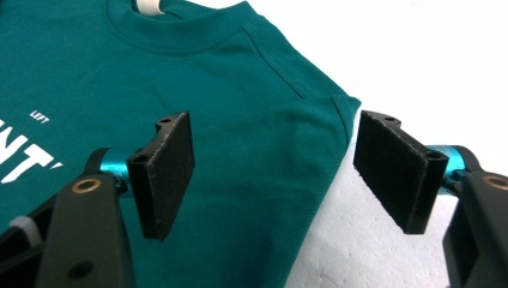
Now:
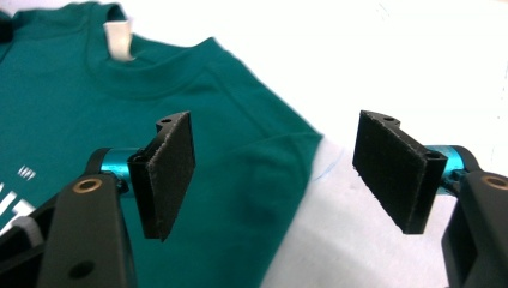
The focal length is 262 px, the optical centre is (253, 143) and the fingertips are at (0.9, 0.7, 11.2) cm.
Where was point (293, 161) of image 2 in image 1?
[334, 121]
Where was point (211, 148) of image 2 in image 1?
[246, 105]
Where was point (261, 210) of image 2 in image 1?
[304, 165]
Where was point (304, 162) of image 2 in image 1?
[346, 124]
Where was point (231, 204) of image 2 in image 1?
[271, 159]
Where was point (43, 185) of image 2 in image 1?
[59, 131]
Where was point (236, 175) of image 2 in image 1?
[275, 132]
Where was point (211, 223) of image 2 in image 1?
[249, 176]
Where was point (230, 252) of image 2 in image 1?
[271, 204]
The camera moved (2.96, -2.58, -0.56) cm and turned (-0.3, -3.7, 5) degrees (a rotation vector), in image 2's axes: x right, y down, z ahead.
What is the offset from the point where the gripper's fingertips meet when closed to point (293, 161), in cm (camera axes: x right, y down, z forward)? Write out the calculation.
Same point in image 1: (334, 121)
Lens distortion: small
With the camera's turn undone = (334, 121) rotated by (0.3, 3.7, -5) degrees = (351, 111)
Parallax in x = 351 − 293 = 58 px
Pixels from centre = 351 − 253 = 98 px
Depth = (focal length × move right − pixels from centre × move ahead) / parallax = (262 × 2.96 − 98 × (-0.56)) / 58 = (775.52 − (-54.88)) / 58 = 830.4 / 58 = 14.3 cm
Right of the camera = (x − centre x) × depth / focal length = (293 − 253) × 14.3 / 262 = 2.2 cm
Down from the camera = (y − centre y) × depth / focal length = (161 − 143) × 14.3 / 262 = 1.0 cm
From the fingertips = (right, down, depth) − fingertips = (2.2, 1.0, 14.3) − (0.9, 0.7, 11.2) = (1.3, 0.3, 3.1) cm
Between the fingers? no
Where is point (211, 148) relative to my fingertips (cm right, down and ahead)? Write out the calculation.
Same point in image 1: (246, 105)
Lens distortion: small
With the camera's turn undone = (246, 105) rotated by (0.3, 3.7, -5) degrees = (260, 104)
Parallax in x = 260 − 211 = 49 px
Pixels from centre = 260 − 253 = 7 px
Depth = (focal length × move right − pixels from centre × move ahead) / parallax = (262 × 2.96 − 7 × (-0.56)) / 49 = (775.52 − (-3.92)) / 49 = 779.44 / 49 = 15.9 cm
Right of the camera = (x − centre x) × depth / focal length = (211 − 253) × 15.9 / 262 = -2.5 cm
Down from the camera = (y − centre y) × depth / focal length = (148 − 143) × 15.9 / 262 = 0.3 cm
From the fingertips = (right, down, depth) − fingertips = (-2.5, 0.3, 15.9) − (0.9, 0.7, 11.2) = (-3.4, -0.4, 4.7) cm
Between the fingers? no
